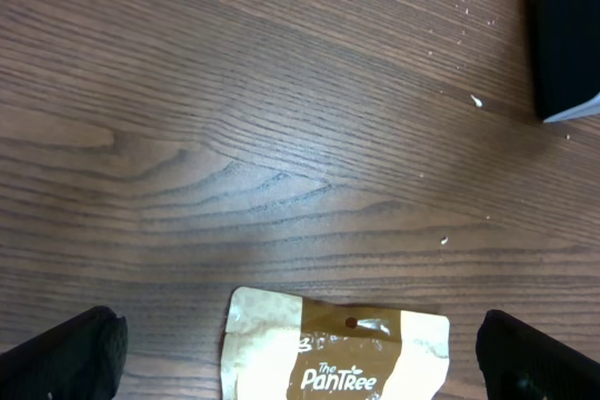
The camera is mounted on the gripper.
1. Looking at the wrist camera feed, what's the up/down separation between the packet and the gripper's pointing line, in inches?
Down: 4.0 inches.
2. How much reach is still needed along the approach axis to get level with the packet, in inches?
About 3.3 inches.
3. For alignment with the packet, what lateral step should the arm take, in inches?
Right: 0.5 inches.
